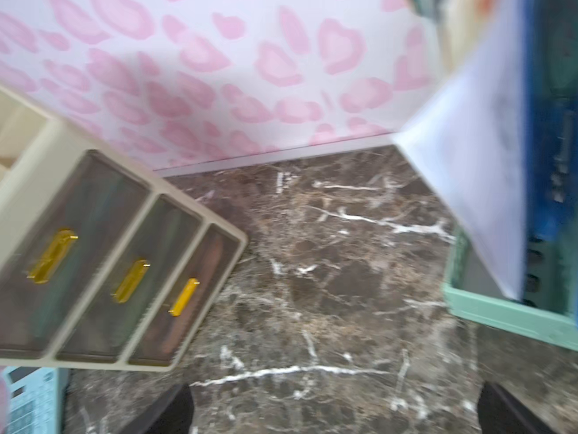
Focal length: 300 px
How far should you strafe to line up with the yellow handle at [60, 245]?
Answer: left by 23.3 centimeters
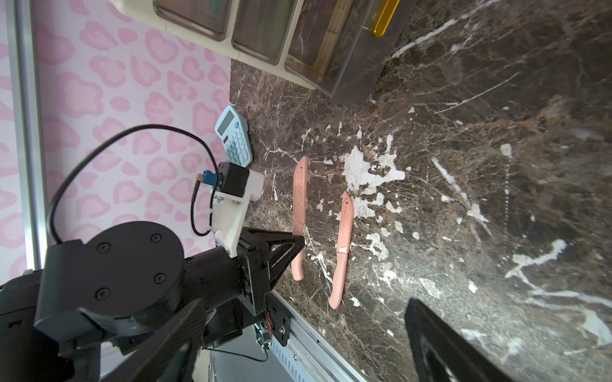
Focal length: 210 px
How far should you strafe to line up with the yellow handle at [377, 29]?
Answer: right by 7.1 centimeters
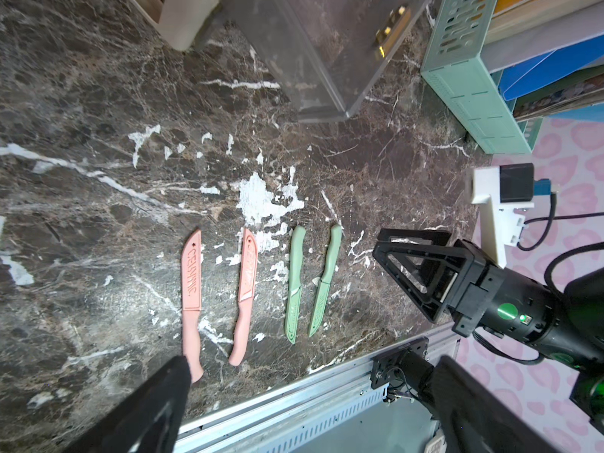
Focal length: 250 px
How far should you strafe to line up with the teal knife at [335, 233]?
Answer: right by 3.8 centimeters
